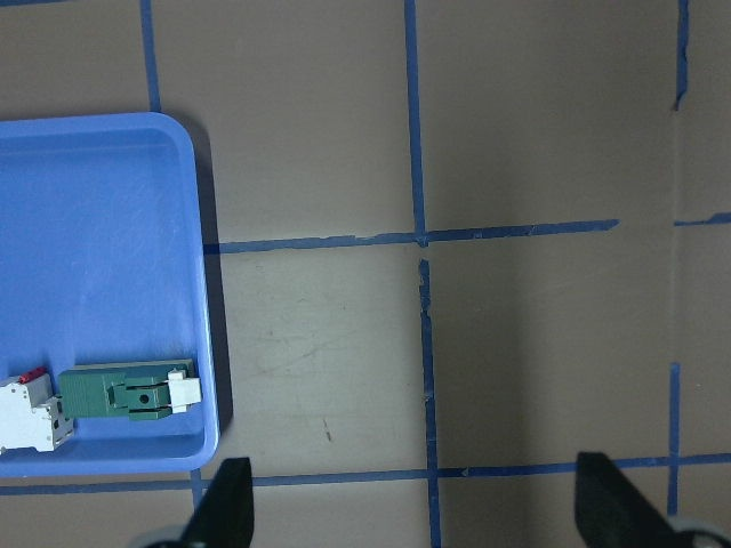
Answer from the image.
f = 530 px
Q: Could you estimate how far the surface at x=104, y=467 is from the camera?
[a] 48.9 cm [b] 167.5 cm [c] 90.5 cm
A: [a] 48.9 cm
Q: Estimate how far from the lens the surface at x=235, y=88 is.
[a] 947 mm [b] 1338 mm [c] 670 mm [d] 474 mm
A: [d] 474 mm
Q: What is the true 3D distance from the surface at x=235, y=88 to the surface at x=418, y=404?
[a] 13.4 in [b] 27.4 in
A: [a] 13.4 in
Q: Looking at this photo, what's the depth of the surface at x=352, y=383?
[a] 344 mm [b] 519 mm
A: [b] 519 mm
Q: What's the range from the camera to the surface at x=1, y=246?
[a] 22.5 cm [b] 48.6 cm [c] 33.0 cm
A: [b] 48.6 cm
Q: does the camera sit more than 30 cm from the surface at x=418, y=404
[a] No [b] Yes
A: [b] Yes
